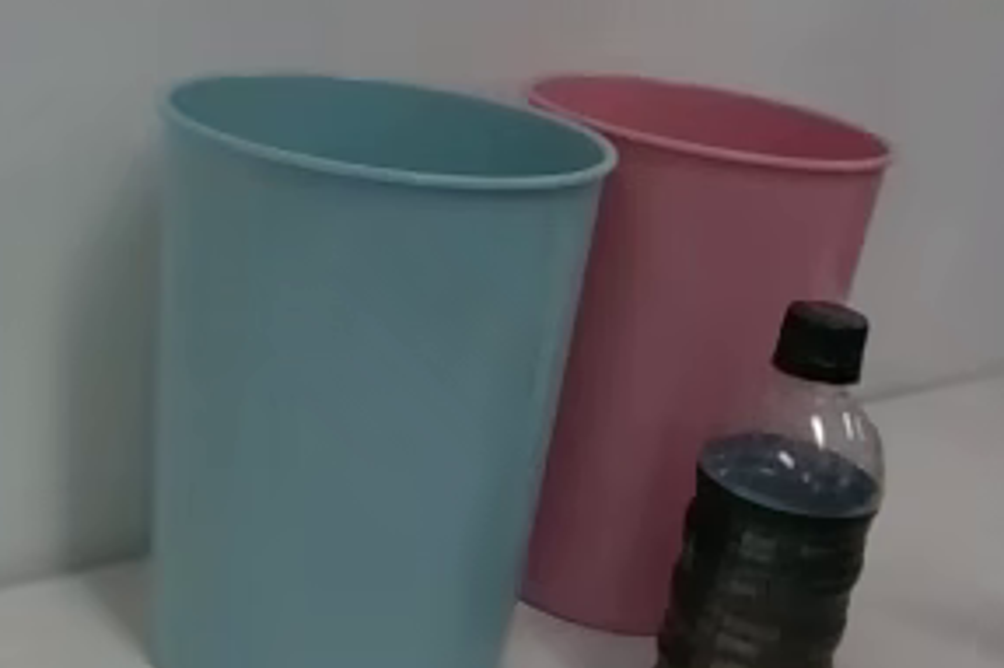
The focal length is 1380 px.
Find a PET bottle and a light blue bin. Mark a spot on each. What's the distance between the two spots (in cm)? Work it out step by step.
PET bottle: pixel (757, 547), depth ≈ 47.7 cm
Light blue bin: pixel (365, 400), depth ≈ 44.2 cm
Gap in the image plane ≈ 14.2 cm
Depth gap = 47.7 - 44.2 = 3.5 cm
Total distance = sqrt(gap in the image plane^2 + depth gap^2) = sqrt(14.2^2 + 3.5^2) = 14.6 cm
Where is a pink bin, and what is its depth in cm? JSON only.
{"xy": [683, 334], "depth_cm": 54.9}
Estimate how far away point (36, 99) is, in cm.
50.1
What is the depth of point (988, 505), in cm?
78.0
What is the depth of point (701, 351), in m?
0.552
